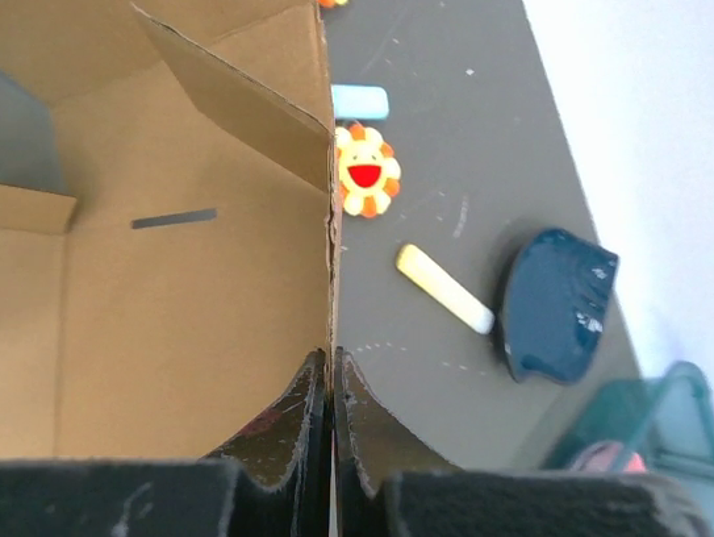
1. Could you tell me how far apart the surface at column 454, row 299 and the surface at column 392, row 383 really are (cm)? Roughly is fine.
It's about 9 centimeters.
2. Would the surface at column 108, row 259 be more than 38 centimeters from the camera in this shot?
no
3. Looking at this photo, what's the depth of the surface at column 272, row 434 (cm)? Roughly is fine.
8 centimeters, roughly.
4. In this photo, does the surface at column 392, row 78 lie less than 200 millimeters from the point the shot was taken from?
no
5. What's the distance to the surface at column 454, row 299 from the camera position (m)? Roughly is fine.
0.44 meters or so.
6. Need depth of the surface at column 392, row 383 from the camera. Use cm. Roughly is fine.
The surface at column 392, row 383 sits about 41 centimeters away.
